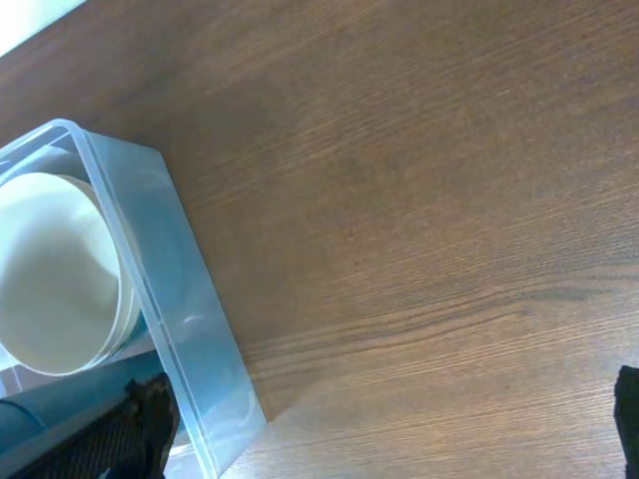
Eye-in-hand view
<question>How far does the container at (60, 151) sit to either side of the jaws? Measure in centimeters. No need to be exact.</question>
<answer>Left by 26 cm.</answer>
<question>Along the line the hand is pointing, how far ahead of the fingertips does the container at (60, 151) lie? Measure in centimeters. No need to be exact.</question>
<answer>27 cm.</answer>
